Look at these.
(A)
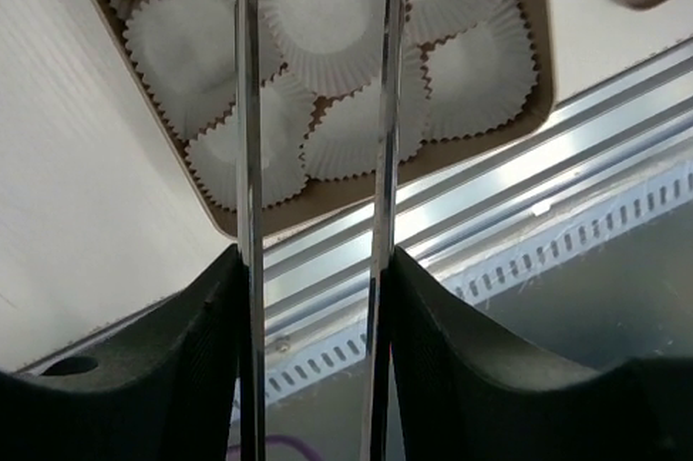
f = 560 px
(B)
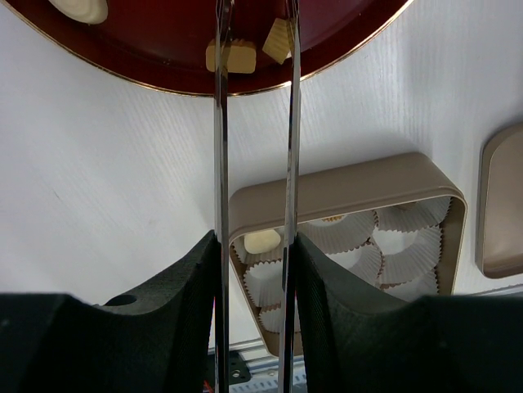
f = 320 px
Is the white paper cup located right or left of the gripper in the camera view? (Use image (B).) right
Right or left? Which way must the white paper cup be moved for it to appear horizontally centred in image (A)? left
